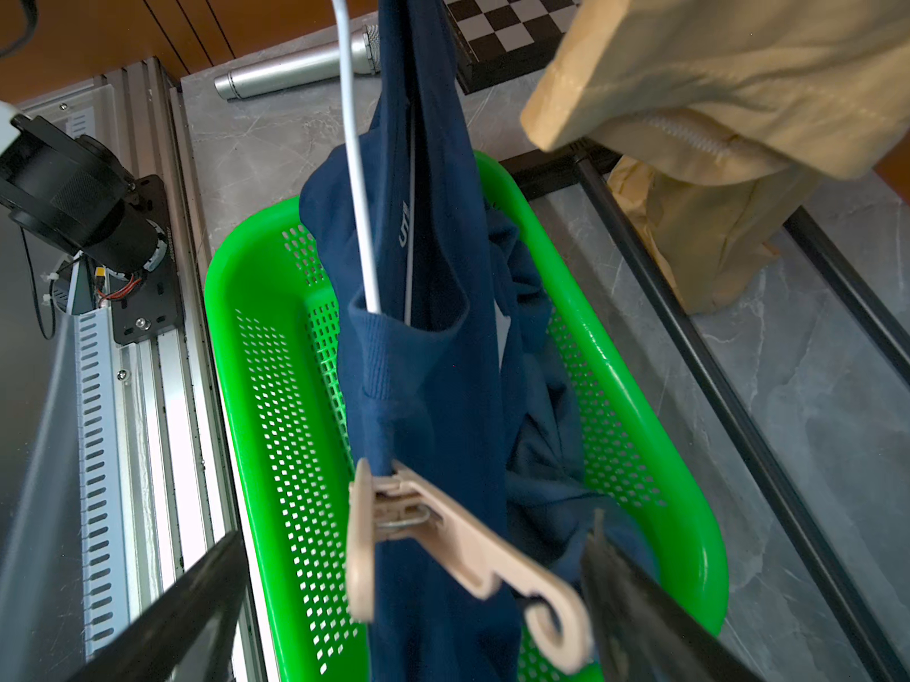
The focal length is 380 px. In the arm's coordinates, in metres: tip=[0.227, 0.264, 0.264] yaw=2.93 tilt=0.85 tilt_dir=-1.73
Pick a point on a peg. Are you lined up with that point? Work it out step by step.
Peg: at (412, 513)
Going straight down, the gripper lands at: (417, 549)
Error right in the picture ≈ -0.001 m
Error up in the picture ≈ 0.008 m
Picture right, in the arm's axes = (cos(yaw), sin(yaw)) = (cos(2.93), sin(2.93)) = (-0.978, 0.210)
Picture up, in the arm's axes = (-sin(yaw), cos(yaw)) = (-0.210, -0.978)
Move = error right × picture right + error up × picture up = -0.001 × (-0.978, 0.210) + 0.008 × (-0.210, -0.978) = (-0.001, -0.008) m
New position = tip + move = (0.227, 0.264) + (-0.001, -0.008) = (0.226, 0.256) m
Length of the move = √((-0.001)² + (-0.008)²) = 0.008 m
Lined up (within 0.02 m)? 0.008 < 0.02, so yes
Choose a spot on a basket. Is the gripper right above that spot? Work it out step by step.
Basket: at (226, 295)
Going straight down, the gripper lands at: (417, 549)
Error right in the picture ≈ -0.162 m
Error up in the picture ≈ 0.151 m
Picture right, in the arm's axes = (cos(yaw), sin(yaw)) = (cos(2.93), sin(2.93)) = (-0.978, 0.210)
Picture up, in the arm's axes = (-sin(yaw), cos(yaw)) = (-0.210, -0.978)
Move = error right × picture right + error up × picture up = -0.162 × (-0.978, 0.210) + 0.151 × (-0.210, -0.978) = (0.127, -0.182) m
New position = tip + move = (0.227, 0.264) + (0.127, -0.182) = (0.354, 0.082) m
Length of the move = √(0.127² + (-0.182)²) = 0.222 m
Lined up (within 0.02 m)? 0.222 ≥ 0.02, so no
